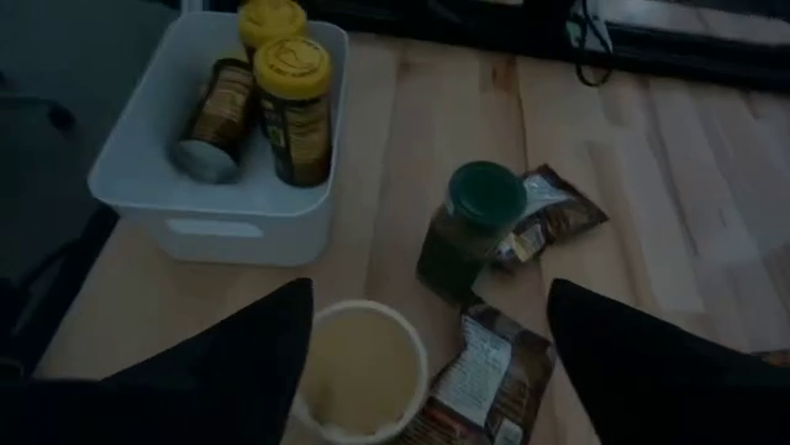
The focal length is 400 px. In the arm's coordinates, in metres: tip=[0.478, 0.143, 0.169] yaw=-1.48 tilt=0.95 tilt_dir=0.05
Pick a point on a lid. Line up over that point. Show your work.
Lid: pixel (359, 368)
Where the gripper would land: (412, 363)
Gap right in the image ≈ -0.022 m
Gap up in the image ≈ -0.003 m
Image right, in the arm's axes = (cos(yaw), sin(yaw)) = (cos(-1.48), sin(-1.48)) = (0.091, -0.996)
Image up, in the arm's axes = (-sin(yaw), cos(yaw)) = (0.996, 0.091)
Move = gap right · image right + gap up · image up = -0.022 · (0.091, -0.996) + (-0.003) · (0.996, 0.091) = (-0.005, 0.022) m
Target = tip + move = (0.478, 0.143) + (-0.005, 0.022) = (0.473, 0.165) m
Distance to move = √((-0.005)² + 0.022²) = 0.023 m
Lined up before the move (within 0.02 m)? 0.023 ≥ 0.02, so no
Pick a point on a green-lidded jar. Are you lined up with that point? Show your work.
Green-lidded jar: pixel (459, 235)
Where the gripper would land: (412, 363)
Gap right in the image ≈ 0.030 m
Gap up in the image ≈ 0.079 m
Image right, in the arm's axes = (cos(yaw), sin(yaw)) = (cos(-1.48), sin(-1.48)) = (0.091, -0.996)
Image up, in the arm's axes = (-sin(yaw), cos(yaw)) = (0.996, 0.091)
Move = gap right · image right + gap up · image up = 0.030 · (0.091, -0.996) + 0.079 · (0.996, 0.091) = (0.081, -0.023) m
Target = tip + move = (0.478, 0.143) + (0.081, -0.023) = (0.559, 0.120) m
Distance to move = √(0.081² + (-0.023)²) = 0.084 m
Lined up (within 0.02 m)? 0.084 ≥ 0.02, so no
